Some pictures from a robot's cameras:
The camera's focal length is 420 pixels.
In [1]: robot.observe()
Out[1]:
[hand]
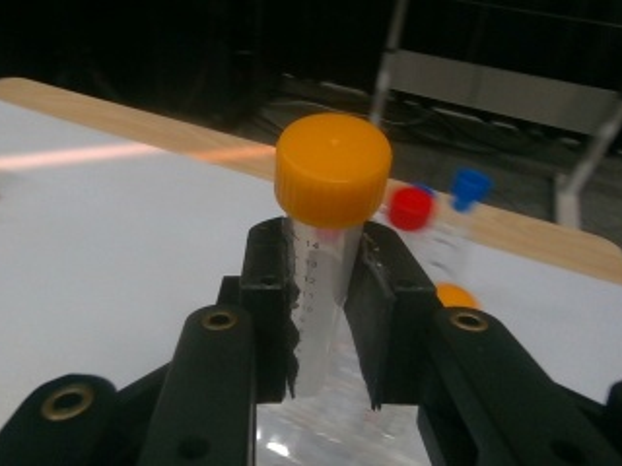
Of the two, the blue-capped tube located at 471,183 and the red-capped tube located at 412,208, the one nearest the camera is the red-capped tube.
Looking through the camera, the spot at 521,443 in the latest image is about 49 millimeters away.
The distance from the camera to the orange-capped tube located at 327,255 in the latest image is 75 millimeters.
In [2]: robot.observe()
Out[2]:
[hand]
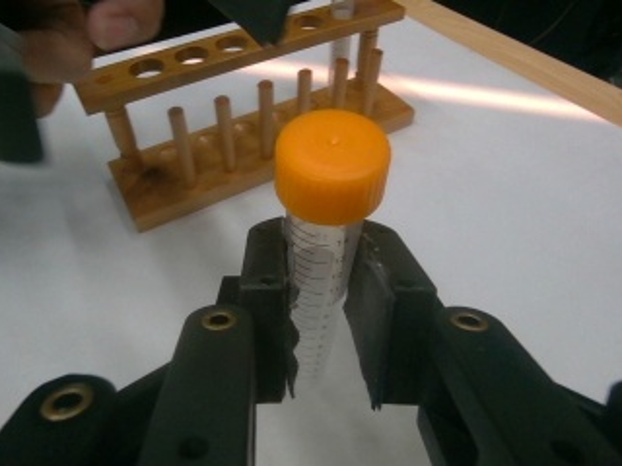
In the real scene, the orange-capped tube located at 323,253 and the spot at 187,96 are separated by 352 millimeters, point to point.
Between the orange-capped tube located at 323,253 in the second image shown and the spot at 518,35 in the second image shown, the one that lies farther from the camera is the spot at 518,35 in the second image shown.
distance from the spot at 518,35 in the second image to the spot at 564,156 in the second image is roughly 1290 millimeters
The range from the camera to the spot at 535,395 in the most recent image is 55 millimeters.
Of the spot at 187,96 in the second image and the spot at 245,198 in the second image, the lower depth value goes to the spot at 245,198 in the second image.
